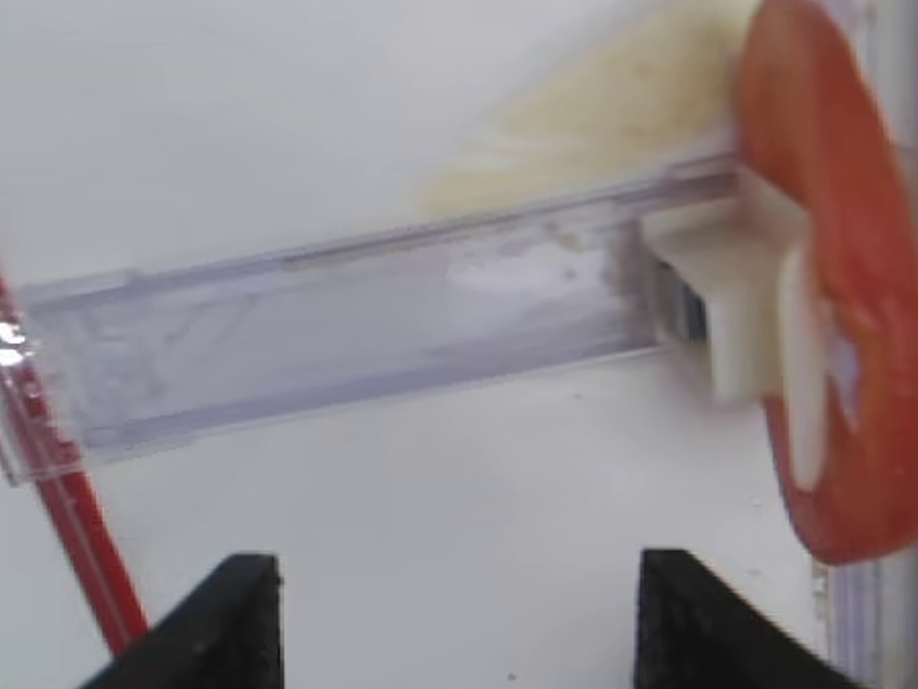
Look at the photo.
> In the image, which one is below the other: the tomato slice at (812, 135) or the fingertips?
In the image, the fingertips are below the tomato slice at (812, 135).
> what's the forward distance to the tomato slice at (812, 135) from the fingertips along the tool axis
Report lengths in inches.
Approx. 1.6in.
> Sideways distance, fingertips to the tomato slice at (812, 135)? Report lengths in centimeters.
It's 4.9cm right.
